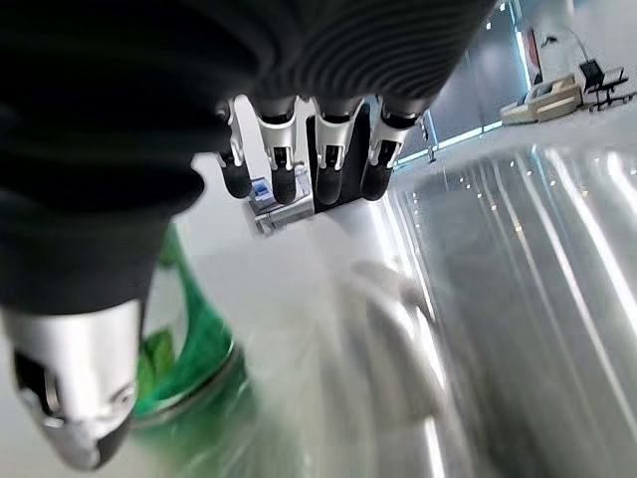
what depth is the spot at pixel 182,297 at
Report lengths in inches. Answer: 6.0 in
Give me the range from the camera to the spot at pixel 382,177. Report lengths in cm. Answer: 18.1 cm
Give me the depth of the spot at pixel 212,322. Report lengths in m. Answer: 0.161 m
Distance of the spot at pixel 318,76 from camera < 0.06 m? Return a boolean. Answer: false
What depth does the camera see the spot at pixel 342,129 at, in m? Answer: 0.166 m
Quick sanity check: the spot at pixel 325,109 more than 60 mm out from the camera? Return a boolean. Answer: true
